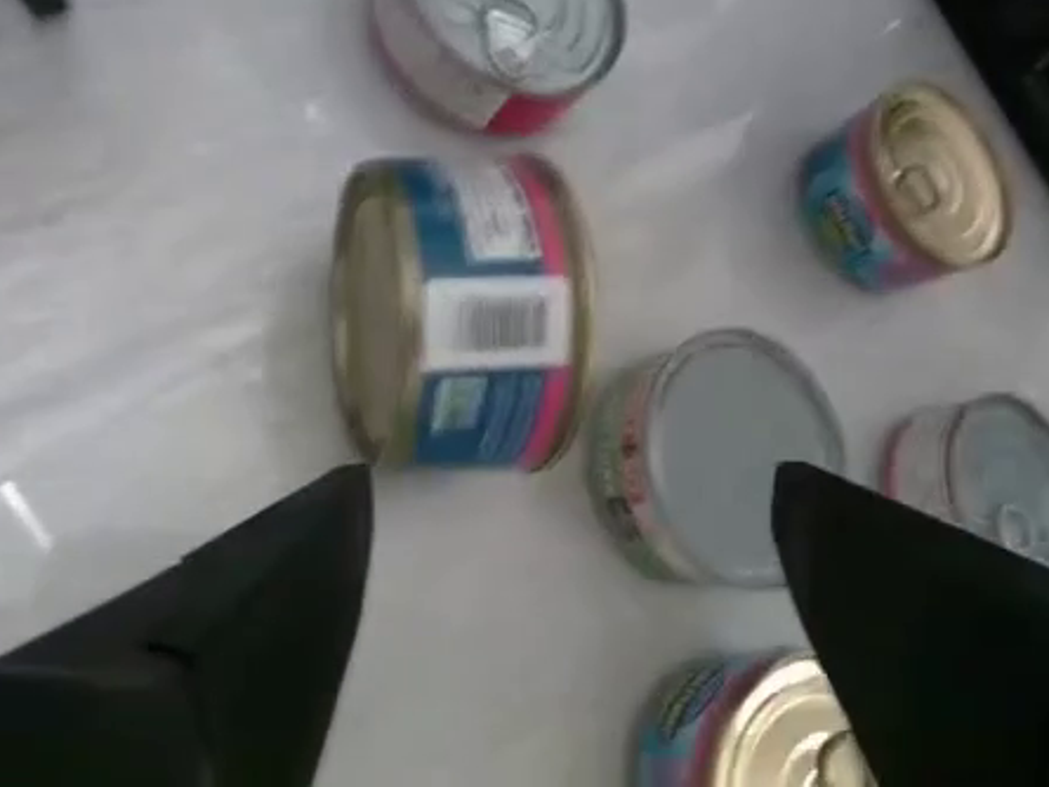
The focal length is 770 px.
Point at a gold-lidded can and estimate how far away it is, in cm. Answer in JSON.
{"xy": [465, 258], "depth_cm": 16.3}
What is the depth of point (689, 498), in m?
0.236
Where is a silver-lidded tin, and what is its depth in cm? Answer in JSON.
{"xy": [977, 470], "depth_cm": 30.4}
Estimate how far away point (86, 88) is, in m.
0.218
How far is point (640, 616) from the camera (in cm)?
25.6
